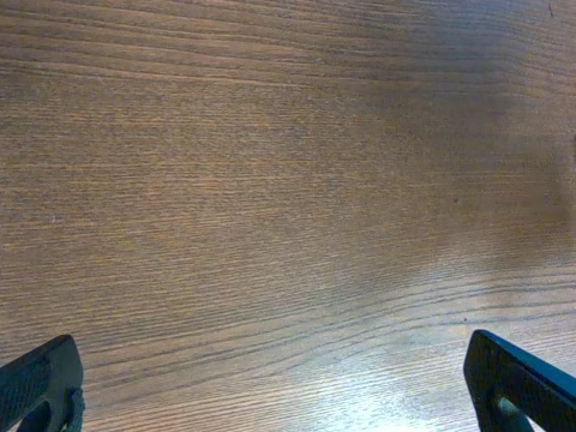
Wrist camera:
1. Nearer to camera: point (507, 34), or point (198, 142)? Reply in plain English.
Point (198, 142), by the look of it.
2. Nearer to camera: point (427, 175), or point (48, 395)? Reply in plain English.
Point (48, 395), by the look of it.
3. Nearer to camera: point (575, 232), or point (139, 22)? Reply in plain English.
Point (139, 22), by the look of it.
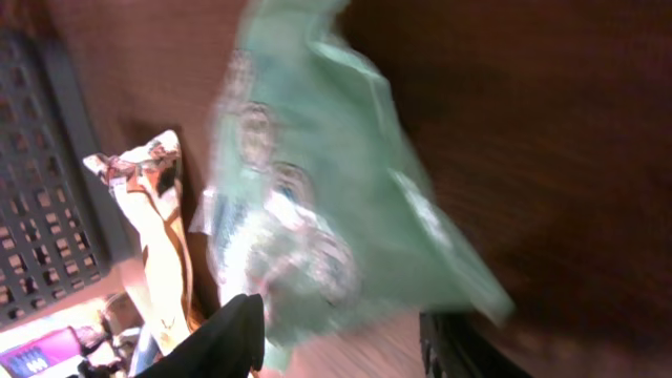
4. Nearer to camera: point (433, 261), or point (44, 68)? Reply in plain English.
Point (433, 261), by the look of it.
